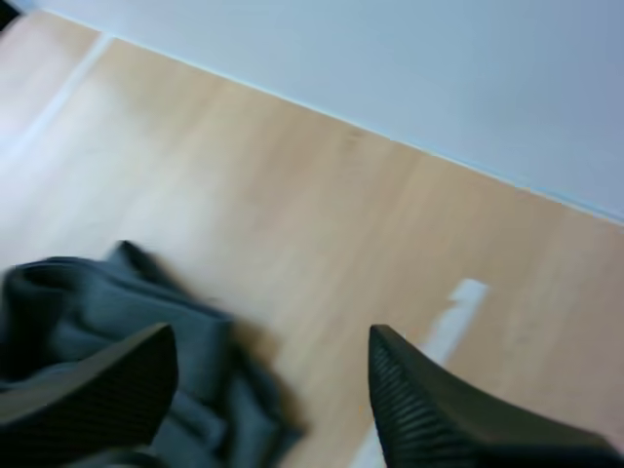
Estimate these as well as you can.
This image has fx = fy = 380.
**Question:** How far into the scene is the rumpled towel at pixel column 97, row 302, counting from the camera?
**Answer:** Estimated at 24.9 cm.

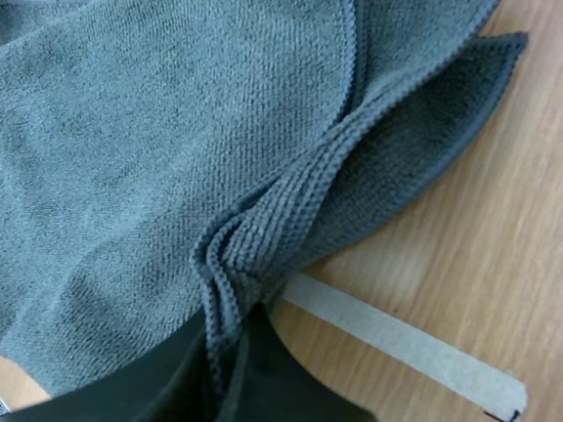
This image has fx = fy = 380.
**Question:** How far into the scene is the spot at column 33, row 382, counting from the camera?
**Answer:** Estimated at 21.1 cm.

